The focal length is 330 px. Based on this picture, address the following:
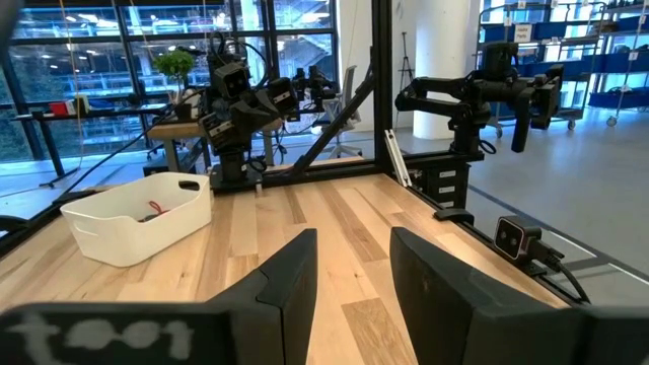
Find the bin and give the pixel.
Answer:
(137, 217)

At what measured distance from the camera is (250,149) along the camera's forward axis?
29.52 inches

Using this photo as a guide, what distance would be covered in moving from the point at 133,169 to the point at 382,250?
401.4 cm

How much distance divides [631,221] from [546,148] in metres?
1.95

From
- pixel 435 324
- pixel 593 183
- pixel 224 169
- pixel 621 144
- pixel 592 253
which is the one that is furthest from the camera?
pixel 621 144

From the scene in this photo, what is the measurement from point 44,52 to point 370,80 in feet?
14.94

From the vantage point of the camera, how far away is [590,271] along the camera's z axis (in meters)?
1.81

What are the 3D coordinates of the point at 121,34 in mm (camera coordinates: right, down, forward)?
(-2399, -1761, 3796)

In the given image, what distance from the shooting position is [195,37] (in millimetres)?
4016

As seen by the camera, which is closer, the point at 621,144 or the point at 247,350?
the point at 247,350

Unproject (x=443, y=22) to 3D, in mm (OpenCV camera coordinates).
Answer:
(1326, -1846, 3695)

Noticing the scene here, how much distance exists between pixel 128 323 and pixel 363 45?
4.13m

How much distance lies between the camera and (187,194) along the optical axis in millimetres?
627

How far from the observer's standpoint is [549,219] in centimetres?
236.2

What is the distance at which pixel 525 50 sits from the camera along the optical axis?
14.189ft

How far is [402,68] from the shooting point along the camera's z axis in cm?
476.3

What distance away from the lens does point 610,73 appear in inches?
169.18

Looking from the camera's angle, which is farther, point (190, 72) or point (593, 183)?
point (593, 183)
